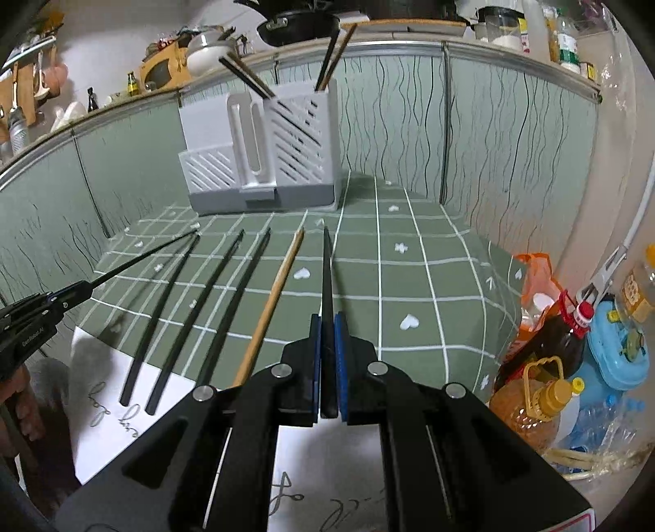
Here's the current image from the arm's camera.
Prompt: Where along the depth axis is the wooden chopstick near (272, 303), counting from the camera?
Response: 8.3 inches

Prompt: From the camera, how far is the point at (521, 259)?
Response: 19.2 inches

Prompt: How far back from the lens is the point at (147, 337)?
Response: 7.4 inches

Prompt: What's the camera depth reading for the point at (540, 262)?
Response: 18.4 inches

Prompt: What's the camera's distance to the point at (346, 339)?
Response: 3.9 inches

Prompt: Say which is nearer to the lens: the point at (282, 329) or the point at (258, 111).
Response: the point at (282, 329)

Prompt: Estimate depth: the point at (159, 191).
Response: 29.6 inches

